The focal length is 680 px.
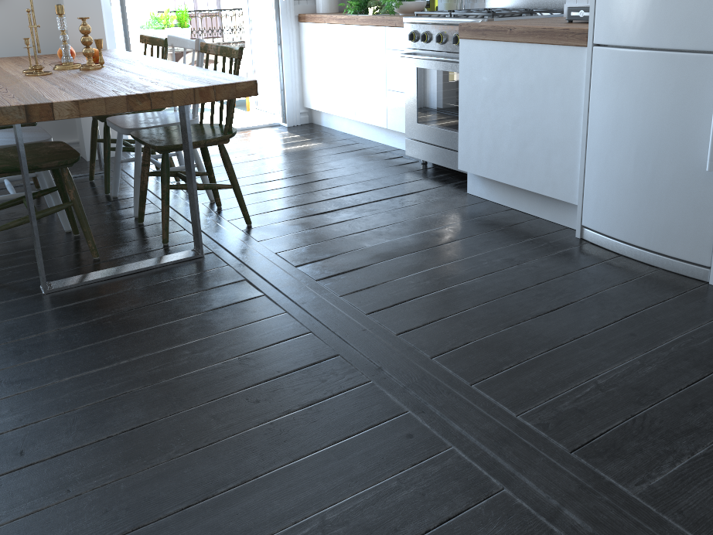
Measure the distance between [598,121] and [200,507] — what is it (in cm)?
203

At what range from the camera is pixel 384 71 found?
438 centimetres

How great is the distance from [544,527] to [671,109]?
5.25 ft

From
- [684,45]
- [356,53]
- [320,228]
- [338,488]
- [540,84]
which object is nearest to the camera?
[338,488]

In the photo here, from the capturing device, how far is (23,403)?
6.27 ft

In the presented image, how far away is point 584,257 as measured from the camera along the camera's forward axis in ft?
8.90

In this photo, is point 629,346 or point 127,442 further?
point 629,346

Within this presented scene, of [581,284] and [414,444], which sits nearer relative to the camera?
[414,444]

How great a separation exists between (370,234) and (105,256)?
1132 millimetres

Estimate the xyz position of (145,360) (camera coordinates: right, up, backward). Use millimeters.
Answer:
(-630, -275, -2097)

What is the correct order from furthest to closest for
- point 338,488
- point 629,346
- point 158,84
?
point 158,84 → point 629,346 → point 338,488

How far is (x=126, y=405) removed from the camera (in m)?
1.89

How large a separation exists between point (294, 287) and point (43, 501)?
1148mm

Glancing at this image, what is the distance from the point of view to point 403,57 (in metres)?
4.18

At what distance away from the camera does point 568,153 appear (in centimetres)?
284

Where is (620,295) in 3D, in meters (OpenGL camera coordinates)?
(0.92, -0.10, -2.38)

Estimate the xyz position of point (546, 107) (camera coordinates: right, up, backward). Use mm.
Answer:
(822, 688, -2873)

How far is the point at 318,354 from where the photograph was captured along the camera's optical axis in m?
2.09

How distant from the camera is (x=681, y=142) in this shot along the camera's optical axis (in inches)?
92.9

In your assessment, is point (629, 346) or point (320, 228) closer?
point (629, 346)

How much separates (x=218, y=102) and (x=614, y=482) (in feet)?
19.4

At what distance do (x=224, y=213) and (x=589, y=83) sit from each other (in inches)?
71.3

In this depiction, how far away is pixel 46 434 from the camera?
70.2 inches
